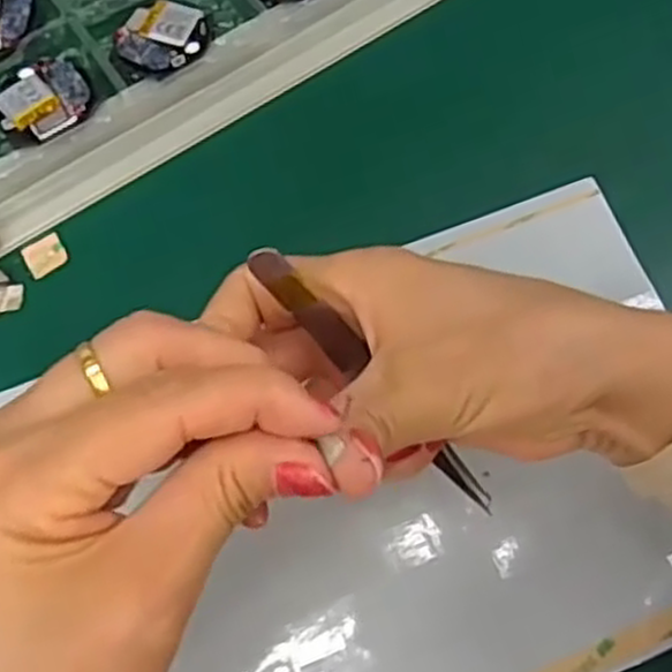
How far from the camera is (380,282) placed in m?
0.242

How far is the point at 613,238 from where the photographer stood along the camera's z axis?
354mm

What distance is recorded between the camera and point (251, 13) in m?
0.384

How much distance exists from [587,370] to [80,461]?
0.131 metres

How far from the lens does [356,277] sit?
245 mm

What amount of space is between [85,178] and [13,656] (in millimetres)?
229

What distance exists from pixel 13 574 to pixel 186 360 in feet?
0.177

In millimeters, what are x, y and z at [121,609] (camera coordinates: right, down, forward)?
(-43, 53, 187)

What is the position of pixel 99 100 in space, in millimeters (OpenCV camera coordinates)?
(-101, -101, 368)

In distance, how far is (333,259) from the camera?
0.821 ft

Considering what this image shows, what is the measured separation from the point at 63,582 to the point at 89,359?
0.046 meters

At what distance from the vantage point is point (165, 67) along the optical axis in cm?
37.1

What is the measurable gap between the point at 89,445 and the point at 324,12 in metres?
0.261

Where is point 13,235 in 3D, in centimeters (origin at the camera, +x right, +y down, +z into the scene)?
(-13.0, -4.2, 35.8)

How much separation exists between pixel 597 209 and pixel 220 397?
0.223 m

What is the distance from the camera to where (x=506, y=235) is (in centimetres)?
35.4

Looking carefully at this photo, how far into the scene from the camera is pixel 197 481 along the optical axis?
19.7 cm

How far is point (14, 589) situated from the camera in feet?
0.585
